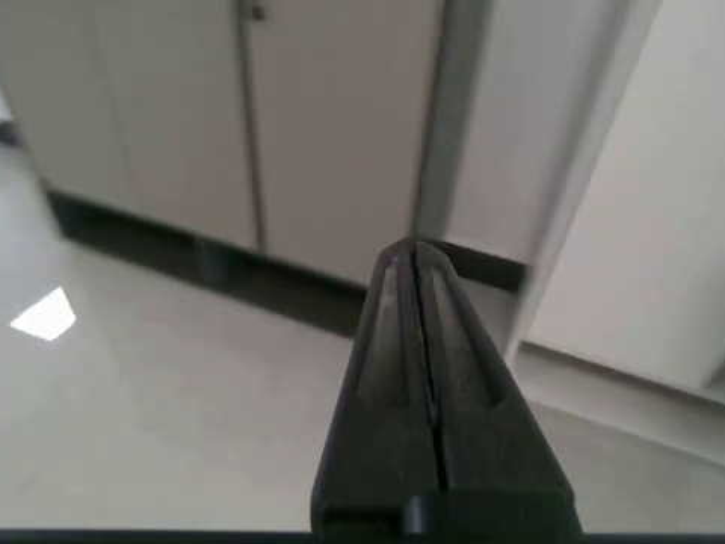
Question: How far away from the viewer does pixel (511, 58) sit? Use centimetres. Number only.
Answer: 78.2

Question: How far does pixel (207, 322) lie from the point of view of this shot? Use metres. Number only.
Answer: 0.887

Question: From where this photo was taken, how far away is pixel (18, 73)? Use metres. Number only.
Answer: 0.795

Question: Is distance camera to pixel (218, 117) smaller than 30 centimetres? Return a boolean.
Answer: False

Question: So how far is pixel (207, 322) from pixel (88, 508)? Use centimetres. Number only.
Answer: 33.3

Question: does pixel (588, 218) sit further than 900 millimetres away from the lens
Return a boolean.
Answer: False

